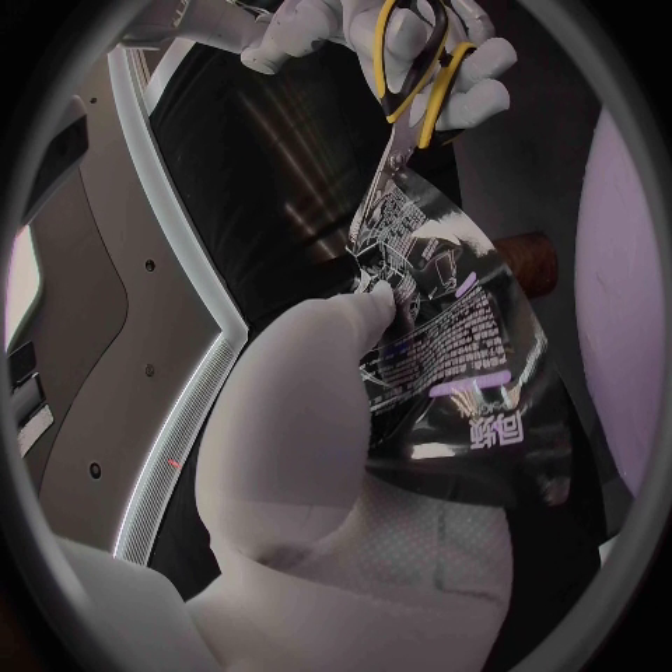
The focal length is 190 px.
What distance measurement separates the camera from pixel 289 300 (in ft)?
4.78

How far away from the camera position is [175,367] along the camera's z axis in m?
0.99

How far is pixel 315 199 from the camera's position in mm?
1028

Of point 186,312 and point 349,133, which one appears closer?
point 349,133

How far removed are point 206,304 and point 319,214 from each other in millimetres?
996

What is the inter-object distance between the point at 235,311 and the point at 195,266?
0.46m

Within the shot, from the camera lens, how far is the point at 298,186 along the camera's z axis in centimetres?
99.0

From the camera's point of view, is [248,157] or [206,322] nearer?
[248,157]

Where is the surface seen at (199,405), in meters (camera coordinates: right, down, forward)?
(-0.962, 0.388, 1.085)

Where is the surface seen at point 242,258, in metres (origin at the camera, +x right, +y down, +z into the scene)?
(-0.708, -0.463, 1.275)

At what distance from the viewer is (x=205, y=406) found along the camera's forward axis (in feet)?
3.68

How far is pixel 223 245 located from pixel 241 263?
0.602 ft

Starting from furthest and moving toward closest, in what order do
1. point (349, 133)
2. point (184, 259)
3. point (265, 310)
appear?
1. point (265, 310)
2. point (184, 259)
3. point (349, 133)

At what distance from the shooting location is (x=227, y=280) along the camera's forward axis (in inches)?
55.14

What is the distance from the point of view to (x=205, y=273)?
1236 millimetres

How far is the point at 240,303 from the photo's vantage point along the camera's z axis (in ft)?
4.99

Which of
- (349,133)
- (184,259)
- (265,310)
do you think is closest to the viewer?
(349,133)

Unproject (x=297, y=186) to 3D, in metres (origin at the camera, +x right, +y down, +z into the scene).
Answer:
(-0.240, -0.710, 0.991)

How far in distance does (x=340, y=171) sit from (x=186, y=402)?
1.51m

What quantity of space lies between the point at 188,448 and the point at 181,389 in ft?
1.04

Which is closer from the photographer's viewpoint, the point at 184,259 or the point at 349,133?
the point at 349,133

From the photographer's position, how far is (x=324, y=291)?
137.5 centimetres

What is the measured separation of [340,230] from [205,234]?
1039mm
